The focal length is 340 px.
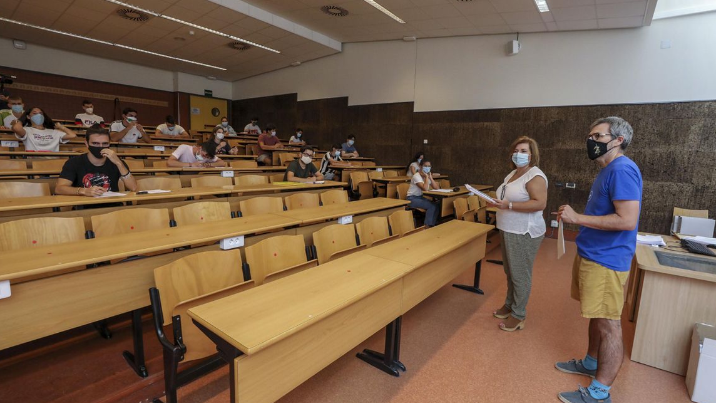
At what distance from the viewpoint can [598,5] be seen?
525 centimetres

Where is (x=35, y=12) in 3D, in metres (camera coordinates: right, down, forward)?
(-6.91, -4.04, 7.37)

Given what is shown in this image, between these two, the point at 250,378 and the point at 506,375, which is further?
the point at 506,375

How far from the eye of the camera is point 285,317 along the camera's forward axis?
57.7 inches

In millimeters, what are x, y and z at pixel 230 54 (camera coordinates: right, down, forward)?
(-3825, -4396, 10263)

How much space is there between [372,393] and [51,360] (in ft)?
6.53

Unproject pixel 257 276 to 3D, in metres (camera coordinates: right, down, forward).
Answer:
(-0.66, 0.49, 2.26)

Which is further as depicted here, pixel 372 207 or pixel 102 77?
pixel 102 77

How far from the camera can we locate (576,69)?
20.9 feet

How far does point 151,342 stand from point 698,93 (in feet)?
25.9

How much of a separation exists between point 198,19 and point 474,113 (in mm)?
6353

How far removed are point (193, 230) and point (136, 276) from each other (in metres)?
0.55

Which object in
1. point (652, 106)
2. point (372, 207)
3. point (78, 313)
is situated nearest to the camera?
point (78, 313)

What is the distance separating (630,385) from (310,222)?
2.59 meters

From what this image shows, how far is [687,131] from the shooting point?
5.54 meters

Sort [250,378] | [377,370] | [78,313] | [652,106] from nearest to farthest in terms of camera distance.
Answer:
[250,378] < [78,313] < [377,370] < [652,106]

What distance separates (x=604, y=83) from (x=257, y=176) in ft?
20.4

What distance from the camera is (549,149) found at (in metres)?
6.76

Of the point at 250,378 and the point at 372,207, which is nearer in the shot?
the point at 250,378

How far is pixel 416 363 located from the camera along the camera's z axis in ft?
7.71

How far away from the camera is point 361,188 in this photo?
649 cm

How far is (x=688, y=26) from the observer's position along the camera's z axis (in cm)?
542

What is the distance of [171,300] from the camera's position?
1832 millimetres
